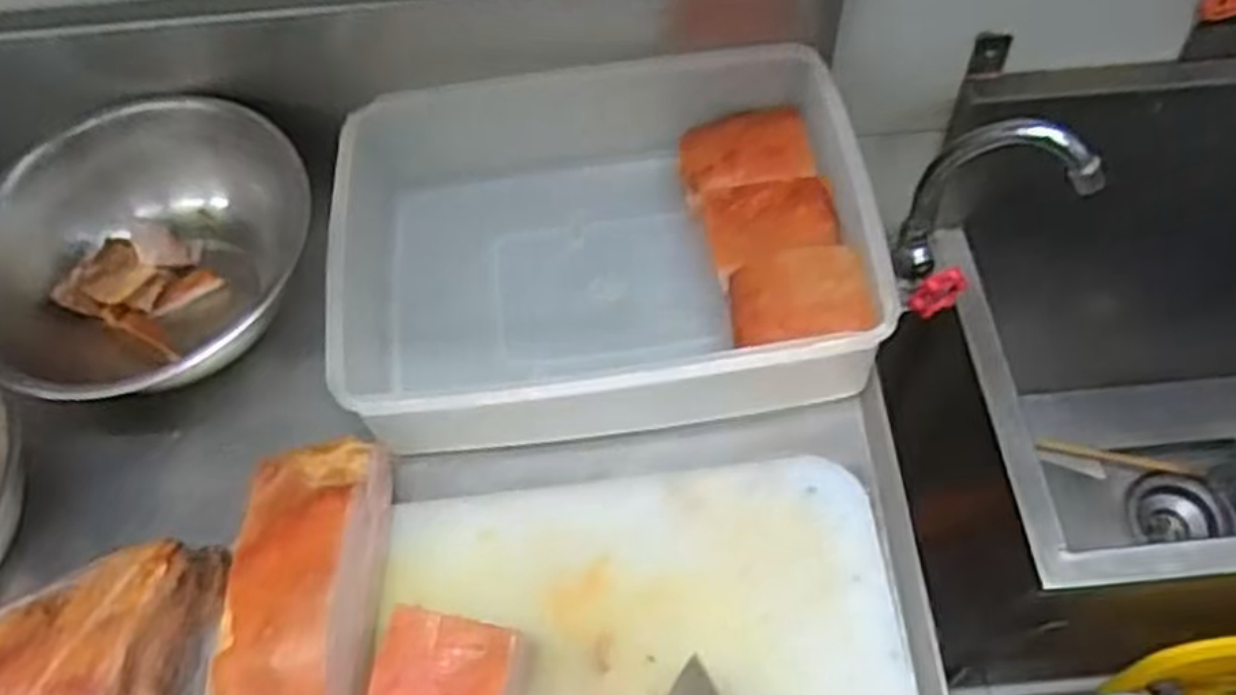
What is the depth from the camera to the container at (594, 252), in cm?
68.3
